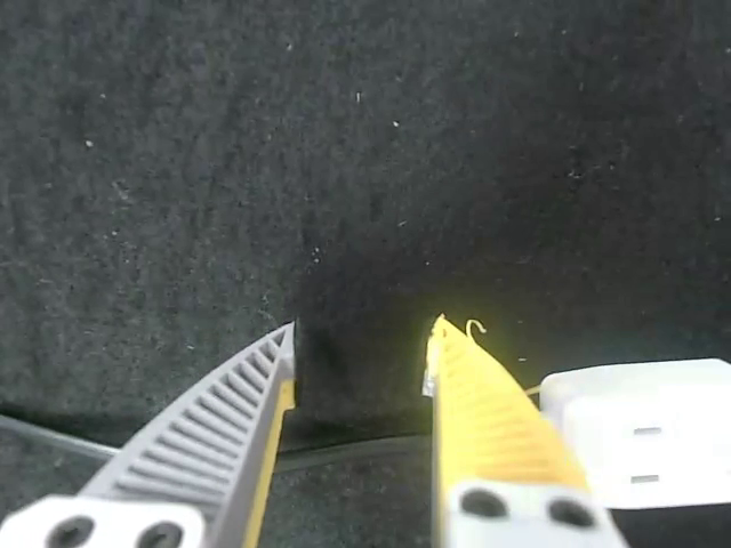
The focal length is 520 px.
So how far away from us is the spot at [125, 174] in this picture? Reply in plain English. It's roughly 4.8 inches from the lens.
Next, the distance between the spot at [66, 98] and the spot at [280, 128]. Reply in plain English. approx 1.9 inches
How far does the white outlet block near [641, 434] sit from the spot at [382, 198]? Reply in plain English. About 3.1 inches.
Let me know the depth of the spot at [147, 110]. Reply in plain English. That's 4.7 inches.
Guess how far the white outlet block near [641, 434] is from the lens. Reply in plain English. That's 4.5 inches.
